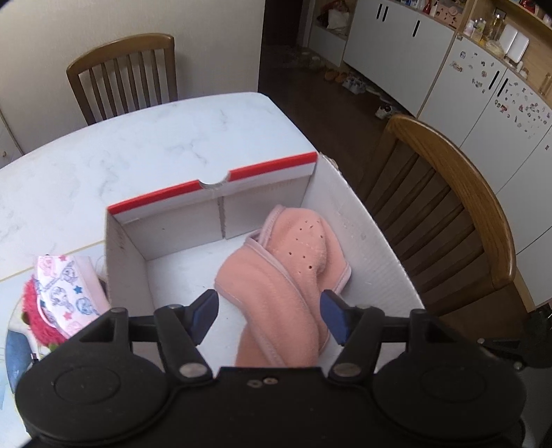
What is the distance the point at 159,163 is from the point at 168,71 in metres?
0.75

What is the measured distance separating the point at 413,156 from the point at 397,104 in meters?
1.72

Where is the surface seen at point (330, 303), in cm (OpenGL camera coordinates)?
(2.6, -3.7, -11.8)

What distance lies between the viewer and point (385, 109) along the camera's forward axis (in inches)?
73.62

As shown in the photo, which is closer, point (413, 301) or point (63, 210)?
point (413, 301)

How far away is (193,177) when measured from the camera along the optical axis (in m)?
0.35

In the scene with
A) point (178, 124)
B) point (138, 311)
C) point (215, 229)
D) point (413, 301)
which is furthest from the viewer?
point (178, 124)

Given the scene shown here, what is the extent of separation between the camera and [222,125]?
1.387 ft

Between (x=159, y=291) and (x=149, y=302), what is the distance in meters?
0.03

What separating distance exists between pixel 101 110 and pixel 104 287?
3.270ft

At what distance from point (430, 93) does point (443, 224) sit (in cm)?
151.0

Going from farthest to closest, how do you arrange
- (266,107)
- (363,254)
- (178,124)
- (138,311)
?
(266,107)
(178,124)
(363,254)
(138,311)

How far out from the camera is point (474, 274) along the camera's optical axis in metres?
1.14

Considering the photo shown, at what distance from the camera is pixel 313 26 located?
2.26 meters

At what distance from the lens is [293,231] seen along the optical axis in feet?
0.79

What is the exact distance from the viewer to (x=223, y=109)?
1.484 ft

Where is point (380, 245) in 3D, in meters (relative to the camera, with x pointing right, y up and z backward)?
(0.085, -0.017, -0.200)

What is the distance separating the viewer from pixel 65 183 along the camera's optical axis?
32.5cm

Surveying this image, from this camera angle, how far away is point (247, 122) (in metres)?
0.43

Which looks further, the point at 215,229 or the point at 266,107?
the point at 266,107

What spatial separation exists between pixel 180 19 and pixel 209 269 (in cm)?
107.5

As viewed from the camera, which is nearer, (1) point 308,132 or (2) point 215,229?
(2) point 215,229

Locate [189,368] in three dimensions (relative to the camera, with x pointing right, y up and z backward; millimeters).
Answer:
(-22, -37, -57)
